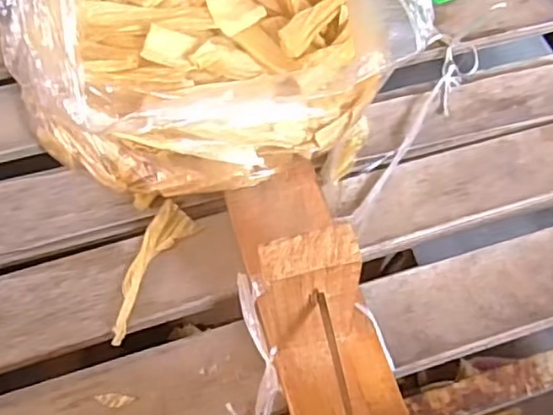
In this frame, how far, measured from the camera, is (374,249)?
412mm

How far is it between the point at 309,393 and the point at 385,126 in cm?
20.4

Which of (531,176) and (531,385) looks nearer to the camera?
(531,385)

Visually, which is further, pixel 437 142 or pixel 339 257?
pixel 437 142

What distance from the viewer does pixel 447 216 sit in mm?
419

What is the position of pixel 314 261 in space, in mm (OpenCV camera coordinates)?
(16, 23, 270)

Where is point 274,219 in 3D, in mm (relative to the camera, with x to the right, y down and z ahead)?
(-1, 7, 392)

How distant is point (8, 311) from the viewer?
15.26 inches

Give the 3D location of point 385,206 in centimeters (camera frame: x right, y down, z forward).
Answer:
(7.3, -0.1, 42.6)

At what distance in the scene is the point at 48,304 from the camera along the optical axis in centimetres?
38.9

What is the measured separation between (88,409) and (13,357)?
5.6cm

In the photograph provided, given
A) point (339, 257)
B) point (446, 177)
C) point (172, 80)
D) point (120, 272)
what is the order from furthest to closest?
point (446, 177) > point (120, 272) > point (172, 80) > point (339, 257)

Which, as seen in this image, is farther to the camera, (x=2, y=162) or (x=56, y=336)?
(x=2, y=162)

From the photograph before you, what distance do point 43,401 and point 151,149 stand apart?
0.507ft

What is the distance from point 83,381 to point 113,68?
178 millimetres

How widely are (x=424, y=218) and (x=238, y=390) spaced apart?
0.16m

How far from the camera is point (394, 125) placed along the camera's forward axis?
0.46 m

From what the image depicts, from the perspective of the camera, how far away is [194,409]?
0.36 meters

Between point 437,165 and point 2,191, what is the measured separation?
294 millimetres

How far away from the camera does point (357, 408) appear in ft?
1.12

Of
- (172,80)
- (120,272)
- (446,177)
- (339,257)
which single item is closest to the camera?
(339,257)

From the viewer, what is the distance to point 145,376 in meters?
0.37

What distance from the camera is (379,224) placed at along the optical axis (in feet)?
1.37
